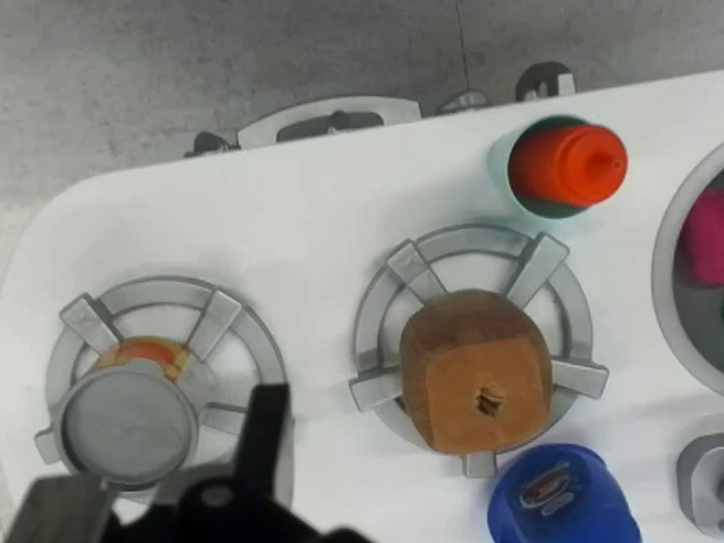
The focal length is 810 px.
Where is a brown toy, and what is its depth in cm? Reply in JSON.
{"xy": [468, 366], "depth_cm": 39.0}
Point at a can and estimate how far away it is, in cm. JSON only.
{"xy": [127, 428], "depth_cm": 38.1}
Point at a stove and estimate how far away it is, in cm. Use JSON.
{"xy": [283, 228], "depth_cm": 44.5}
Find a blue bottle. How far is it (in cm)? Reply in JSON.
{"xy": [564, 515], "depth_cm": 39.9}
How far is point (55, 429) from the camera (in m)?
0.38
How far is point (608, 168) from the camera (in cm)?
36.0
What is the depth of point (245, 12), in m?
0.85
